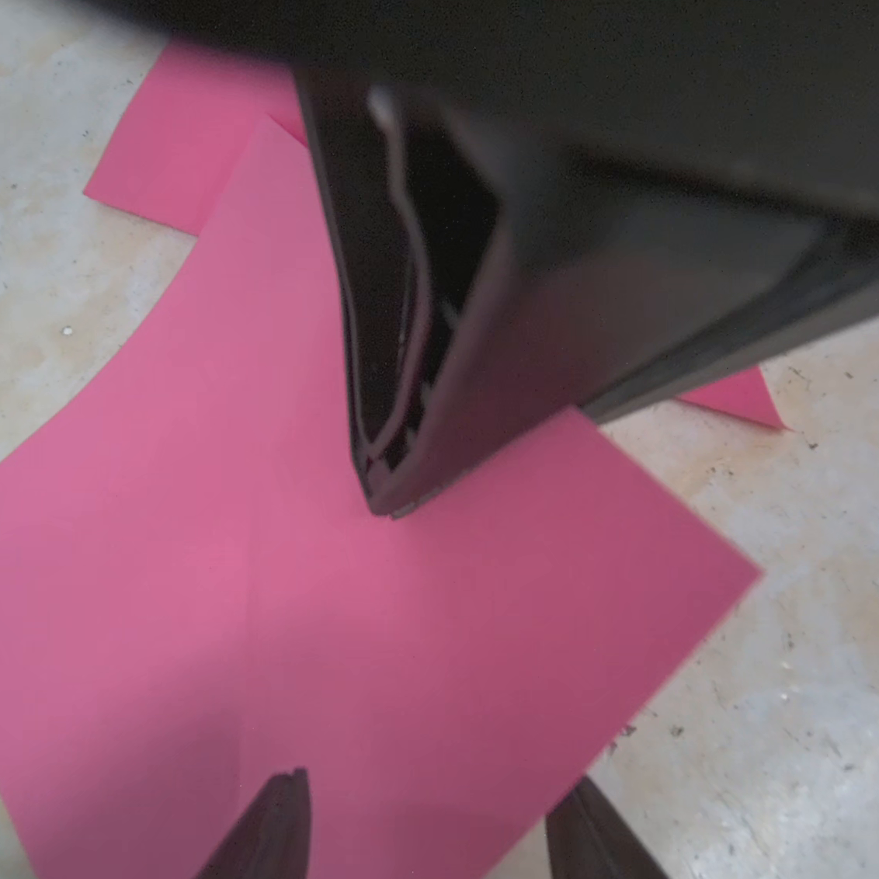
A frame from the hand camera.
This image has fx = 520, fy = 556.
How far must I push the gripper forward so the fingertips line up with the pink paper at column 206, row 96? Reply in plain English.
That'd be 17.8 cm.
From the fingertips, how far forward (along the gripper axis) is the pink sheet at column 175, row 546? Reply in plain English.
Estimated 6.5 cm.
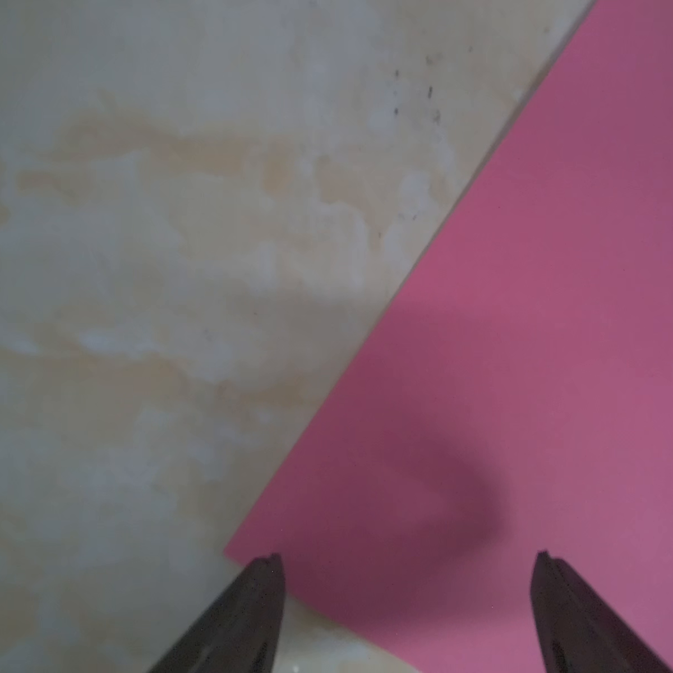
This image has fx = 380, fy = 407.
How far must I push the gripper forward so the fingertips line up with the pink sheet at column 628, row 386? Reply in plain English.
That'd be 2.9 cm.
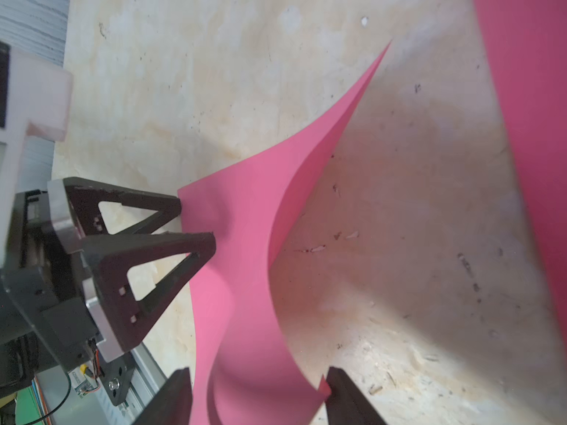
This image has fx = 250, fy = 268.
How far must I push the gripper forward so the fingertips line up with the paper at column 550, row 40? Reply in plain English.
That'd be 4.8 cm.
